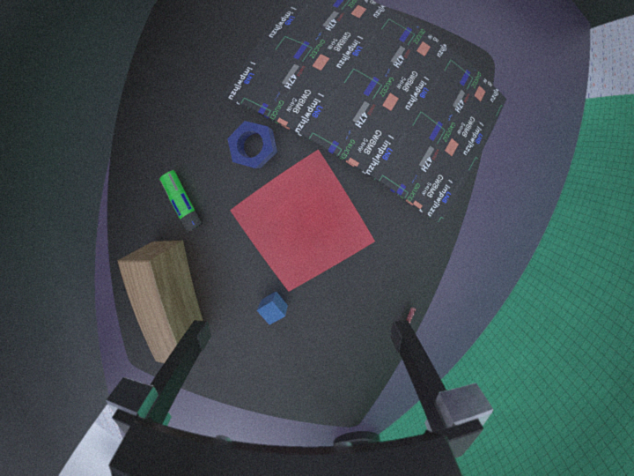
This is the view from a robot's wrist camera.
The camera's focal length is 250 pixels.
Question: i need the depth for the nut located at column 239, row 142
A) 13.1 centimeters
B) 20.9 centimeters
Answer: B

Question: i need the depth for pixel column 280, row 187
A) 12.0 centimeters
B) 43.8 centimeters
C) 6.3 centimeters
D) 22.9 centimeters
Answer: D

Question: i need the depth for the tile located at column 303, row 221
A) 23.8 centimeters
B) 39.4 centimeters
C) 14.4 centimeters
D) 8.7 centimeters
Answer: A

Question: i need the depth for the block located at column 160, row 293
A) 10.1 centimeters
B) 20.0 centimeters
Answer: B

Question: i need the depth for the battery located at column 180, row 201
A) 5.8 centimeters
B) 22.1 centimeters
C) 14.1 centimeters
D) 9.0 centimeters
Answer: B

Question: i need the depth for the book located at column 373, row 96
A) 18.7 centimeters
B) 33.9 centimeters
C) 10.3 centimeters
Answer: A

